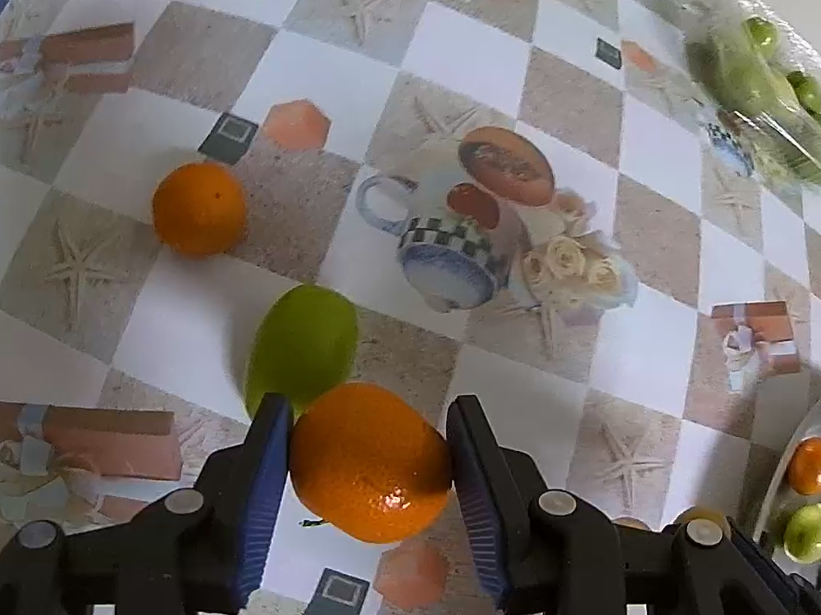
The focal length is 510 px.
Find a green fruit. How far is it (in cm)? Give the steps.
Location: (303, 353)
Edge pixels: (254, 346), (353, 363)
Span in the image = √((353 - 254)² + (363 - 346)²) = 100 px
Real span ≈ 3.5 cm
Distance from the camera = focal length × real span / span in the image = 510 × 3.5 / 100 = 17.9 cm
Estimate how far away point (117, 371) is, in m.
0.183
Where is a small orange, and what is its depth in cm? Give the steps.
Location: (198, 205)
Edge pixels: (198, 163), (198, 256)
Span in the image = 256 - 163 = 93 px
Real span ≈ 3.5 cm
Distance from the camera = focal length × real span / span in the image = 510 × 3.5 / 93 = 19.2 cm
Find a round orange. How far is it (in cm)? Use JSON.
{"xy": [371, 468], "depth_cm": 9.8}
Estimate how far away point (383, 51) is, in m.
0.249
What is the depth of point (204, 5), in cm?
24.1
